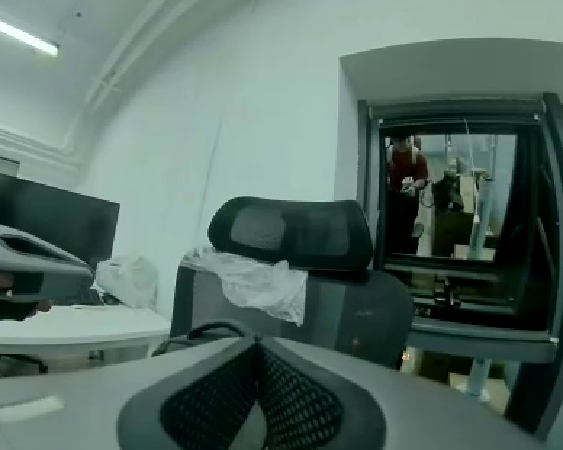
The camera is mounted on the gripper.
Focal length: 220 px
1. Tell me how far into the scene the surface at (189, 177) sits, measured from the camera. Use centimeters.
Its depth is about 107.9 cm.
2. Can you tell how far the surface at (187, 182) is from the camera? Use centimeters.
It's about 108.1 cm away.
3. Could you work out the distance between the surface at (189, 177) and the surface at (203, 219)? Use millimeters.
The distance is about 302 mm.
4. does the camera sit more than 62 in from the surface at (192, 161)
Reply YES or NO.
NO.
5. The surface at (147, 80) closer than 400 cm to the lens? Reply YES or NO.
YES.
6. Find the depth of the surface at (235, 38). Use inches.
About 47.5 in.
